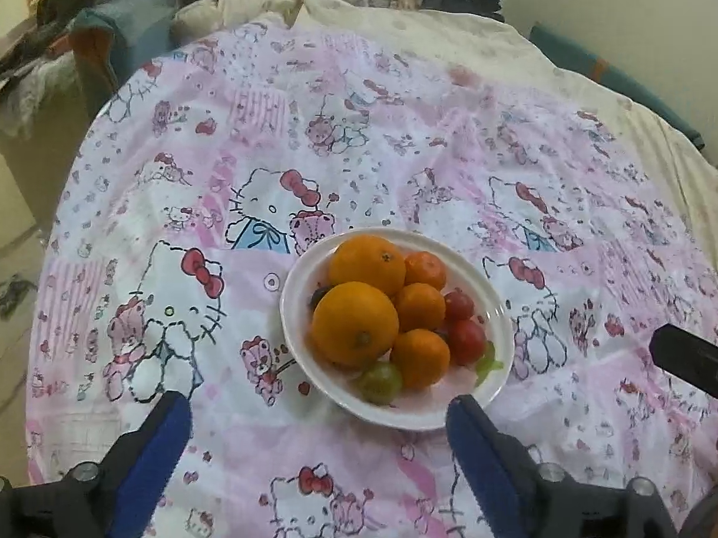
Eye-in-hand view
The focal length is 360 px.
Q1. Measure the width of the green fruit seen at (379, 385) from the image. Use mm. Format: JSON
A1. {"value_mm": 32}

Q2. What distance is there between the white plate seen at (421, 409) and the red tomato seen at (467, 340)? Use mm. Format: JSON
A2. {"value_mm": 70}

Q3. ok so the cloth seen at (261, 141) and the white plate, which one is further away from the camera in this shot
Format: JSON
A3. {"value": "cloth"}

